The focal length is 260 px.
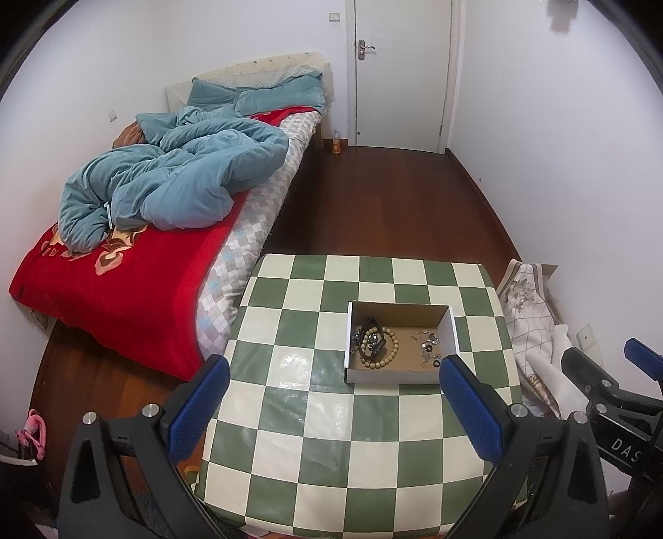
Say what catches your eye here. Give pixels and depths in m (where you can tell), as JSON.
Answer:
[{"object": "green-and-white checkered table", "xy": [315, 435], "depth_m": 0.347}, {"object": "black band", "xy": [369, 328]}, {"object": "wooden bead bracelet", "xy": [395, 346]}, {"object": "closed white door", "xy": [402, 71], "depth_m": 1.517}, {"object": "shallow open cardboard box", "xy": [453, 332], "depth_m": 0.381}, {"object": "bed", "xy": [124, 282], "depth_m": 0.490}]

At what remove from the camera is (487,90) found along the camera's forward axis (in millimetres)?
1112

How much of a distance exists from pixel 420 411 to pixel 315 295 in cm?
30.5

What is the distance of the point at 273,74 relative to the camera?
1547 millimetres

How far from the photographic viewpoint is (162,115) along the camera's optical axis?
0.952 metres

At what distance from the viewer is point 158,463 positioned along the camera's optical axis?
42mm

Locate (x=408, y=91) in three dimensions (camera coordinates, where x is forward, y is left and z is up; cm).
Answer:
(165.7, -64.2, 163.1)

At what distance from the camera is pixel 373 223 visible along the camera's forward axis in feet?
4.514

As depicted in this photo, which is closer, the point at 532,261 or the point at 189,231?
the point at 189,231

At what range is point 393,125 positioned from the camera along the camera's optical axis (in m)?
1.941

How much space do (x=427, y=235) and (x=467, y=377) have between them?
1.338 metres

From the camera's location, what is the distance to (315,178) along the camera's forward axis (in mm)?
1735

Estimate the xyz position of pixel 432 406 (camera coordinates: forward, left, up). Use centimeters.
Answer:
(36.8, -16.7, -21.0)

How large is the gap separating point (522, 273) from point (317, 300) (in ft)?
2.416

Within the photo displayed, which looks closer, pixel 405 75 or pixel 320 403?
pixel 320 403

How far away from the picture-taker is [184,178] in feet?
1.718

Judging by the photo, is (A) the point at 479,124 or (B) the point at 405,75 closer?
(A) the point at 479,124

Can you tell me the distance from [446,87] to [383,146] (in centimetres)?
86.3
